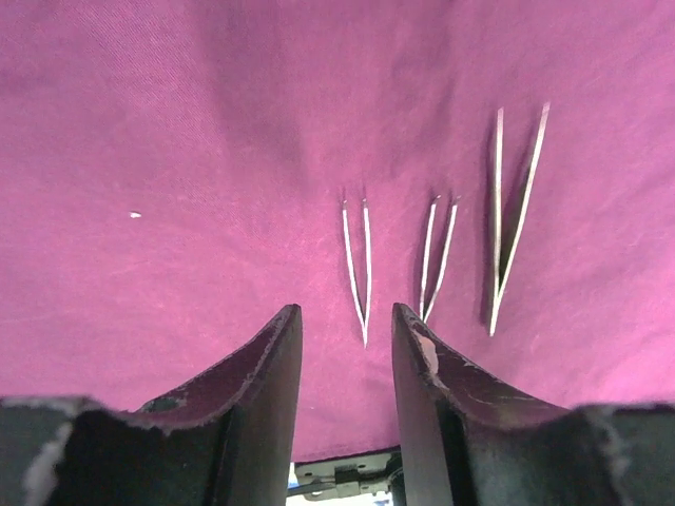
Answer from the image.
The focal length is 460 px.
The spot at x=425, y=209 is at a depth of 20 centimeters.
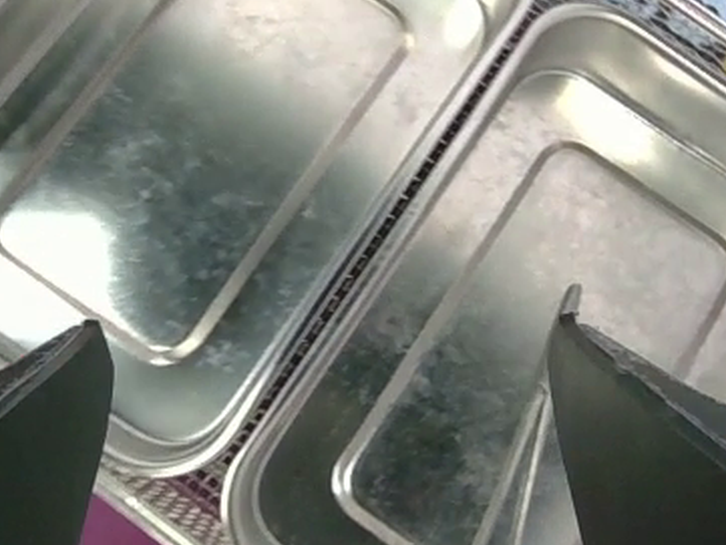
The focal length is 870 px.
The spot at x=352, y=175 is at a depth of 34 centimeters.
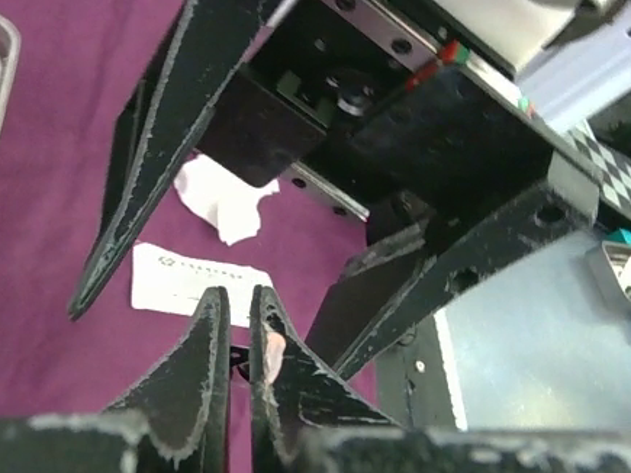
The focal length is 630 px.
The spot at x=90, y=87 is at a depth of 56 centimeters.
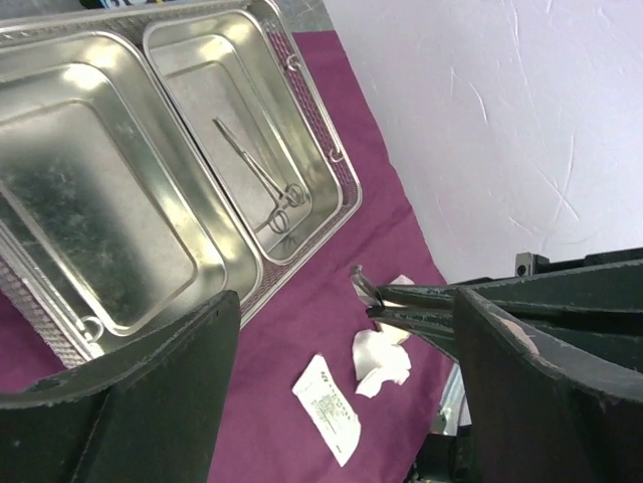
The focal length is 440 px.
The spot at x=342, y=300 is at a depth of 57 centimeters.
